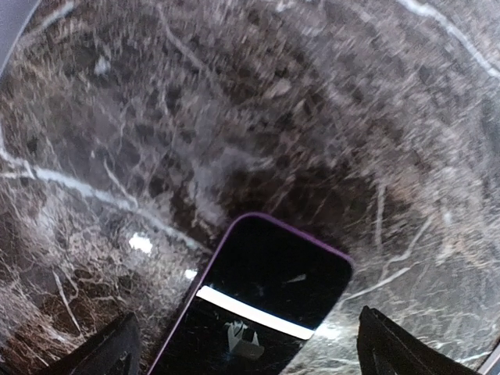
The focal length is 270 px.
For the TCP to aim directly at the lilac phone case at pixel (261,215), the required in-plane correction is 0.5 centimeters right and 2.9 centimeters up.
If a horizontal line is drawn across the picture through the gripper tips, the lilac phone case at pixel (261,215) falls above it.
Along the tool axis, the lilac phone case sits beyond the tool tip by 3.9 centimeters.
